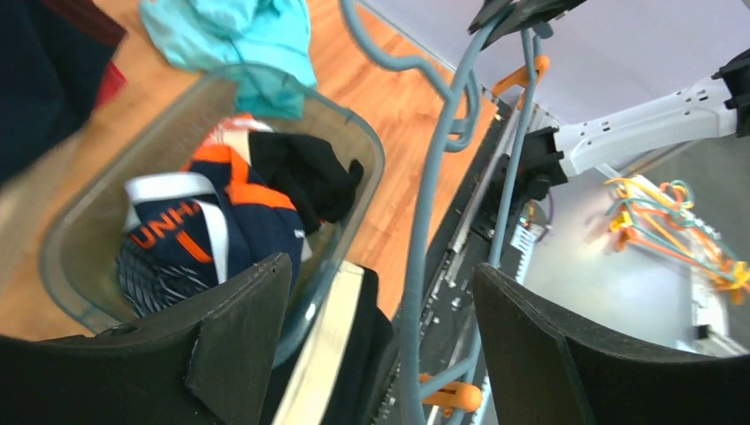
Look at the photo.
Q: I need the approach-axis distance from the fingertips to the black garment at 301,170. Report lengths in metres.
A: Still 0.248m.
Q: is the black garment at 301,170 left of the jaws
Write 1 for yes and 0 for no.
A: 1
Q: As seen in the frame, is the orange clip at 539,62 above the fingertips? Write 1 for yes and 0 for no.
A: 1.
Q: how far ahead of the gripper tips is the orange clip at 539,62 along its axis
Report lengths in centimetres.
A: Roughly 22.4cm ahead of the tips.
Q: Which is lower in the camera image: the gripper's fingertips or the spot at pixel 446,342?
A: The spot at pixel 446,342 is lower in the camera image.
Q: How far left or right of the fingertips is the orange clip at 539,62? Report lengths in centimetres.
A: 12.9cm to the right, approximately.
